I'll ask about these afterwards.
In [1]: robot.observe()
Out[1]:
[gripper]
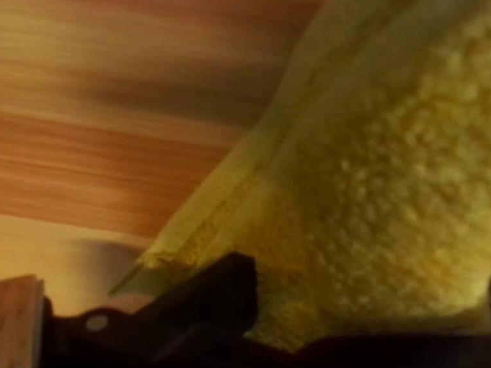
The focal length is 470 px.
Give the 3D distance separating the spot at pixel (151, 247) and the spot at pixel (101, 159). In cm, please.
2.8
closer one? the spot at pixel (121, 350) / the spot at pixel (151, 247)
spot at pixel (121, 350)
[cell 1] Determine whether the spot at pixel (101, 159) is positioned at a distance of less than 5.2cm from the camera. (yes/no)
No
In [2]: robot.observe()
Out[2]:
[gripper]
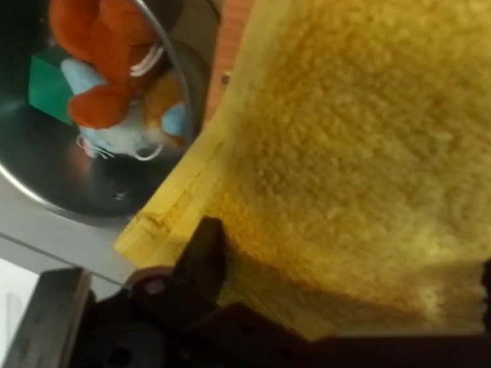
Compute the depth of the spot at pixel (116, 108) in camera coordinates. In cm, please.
21.6
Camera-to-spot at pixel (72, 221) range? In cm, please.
23.4
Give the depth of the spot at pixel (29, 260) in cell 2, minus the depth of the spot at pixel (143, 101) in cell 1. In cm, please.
9.0
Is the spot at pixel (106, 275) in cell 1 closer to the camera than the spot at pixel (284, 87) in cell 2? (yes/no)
No
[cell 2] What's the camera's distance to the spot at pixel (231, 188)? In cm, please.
13.5
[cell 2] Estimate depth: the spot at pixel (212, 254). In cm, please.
12.8
